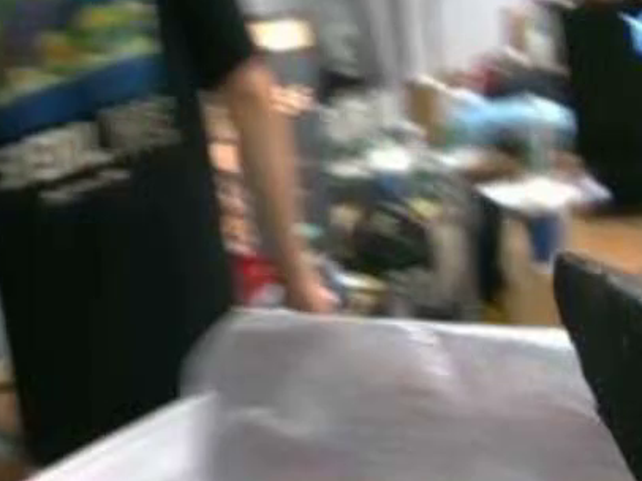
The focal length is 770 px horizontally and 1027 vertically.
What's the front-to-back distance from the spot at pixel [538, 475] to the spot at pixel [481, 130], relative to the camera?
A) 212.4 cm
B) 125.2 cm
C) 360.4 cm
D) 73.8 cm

A

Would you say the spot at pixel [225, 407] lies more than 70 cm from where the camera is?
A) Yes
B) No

B

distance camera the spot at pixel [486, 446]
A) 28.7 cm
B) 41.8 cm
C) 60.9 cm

B

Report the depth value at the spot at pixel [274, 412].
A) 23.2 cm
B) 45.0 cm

B

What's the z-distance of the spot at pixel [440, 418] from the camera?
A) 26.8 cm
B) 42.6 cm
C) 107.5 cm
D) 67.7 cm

B

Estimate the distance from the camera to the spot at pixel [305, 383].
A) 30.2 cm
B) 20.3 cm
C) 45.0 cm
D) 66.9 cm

C

